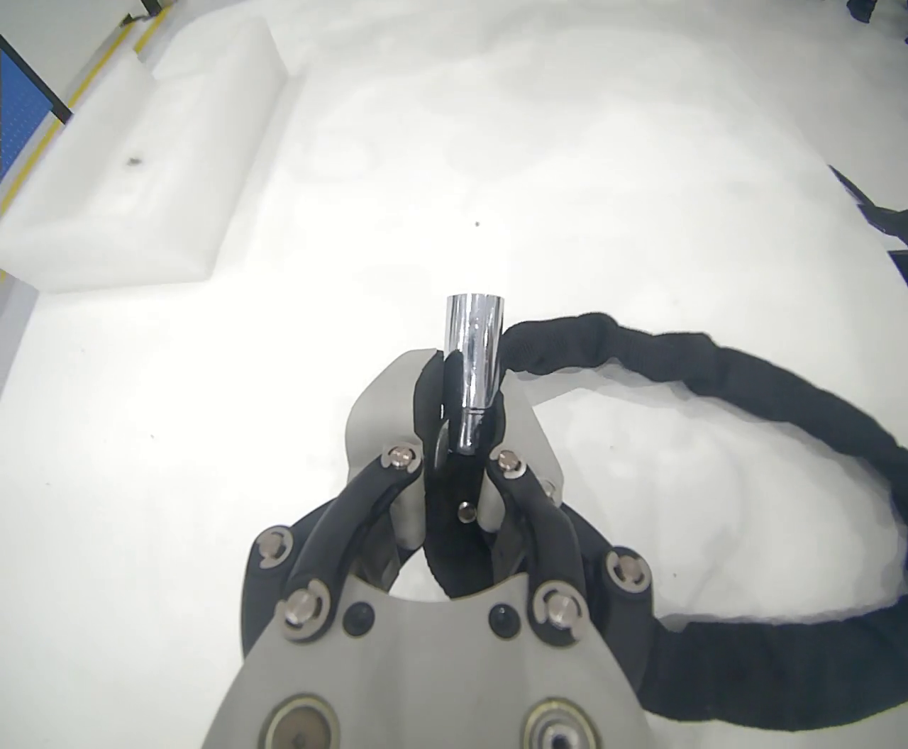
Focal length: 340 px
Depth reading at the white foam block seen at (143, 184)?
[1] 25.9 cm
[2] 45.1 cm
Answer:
1
